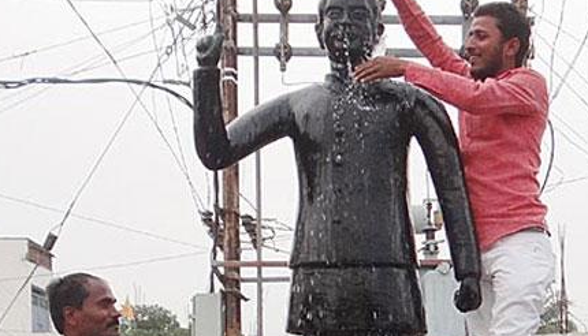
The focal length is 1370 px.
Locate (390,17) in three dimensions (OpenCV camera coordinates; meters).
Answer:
(0.80, -1.25, 11.37)

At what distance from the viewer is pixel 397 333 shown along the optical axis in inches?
167

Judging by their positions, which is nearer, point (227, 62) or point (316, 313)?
point (316, 313)

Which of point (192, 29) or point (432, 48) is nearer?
point (432, 48)

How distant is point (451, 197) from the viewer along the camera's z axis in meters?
4.26

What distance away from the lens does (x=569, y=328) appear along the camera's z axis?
2718cm

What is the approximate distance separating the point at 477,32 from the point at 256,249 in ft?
27.6

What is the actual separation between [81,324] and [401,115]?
1207 mm

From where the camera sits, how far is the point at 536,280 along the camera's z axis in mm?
4128

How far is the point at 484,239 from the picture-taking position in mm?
4260

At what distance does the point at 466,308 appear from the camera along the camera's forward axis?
417cm

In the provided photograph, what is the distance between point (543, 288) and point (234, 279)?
958cm

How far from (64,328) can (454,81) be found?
1.42 metres

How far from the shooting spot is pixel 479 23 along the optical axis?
439 centimetres

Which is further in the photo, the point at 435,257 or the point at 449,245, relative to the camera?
the point at 435,257

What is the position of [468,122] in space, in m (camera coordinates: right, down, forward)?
(0.56, -0.15, 4.38)

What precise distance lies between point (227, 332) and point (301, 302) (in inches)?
386

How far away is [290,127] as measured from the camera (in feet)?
14.7

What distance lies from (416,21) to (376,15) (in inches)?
6.7

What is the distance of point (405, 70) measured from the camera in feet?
13.8

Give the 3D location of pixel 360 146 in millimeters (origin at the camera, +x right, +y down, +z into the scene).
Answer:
(210, -67, 4341)
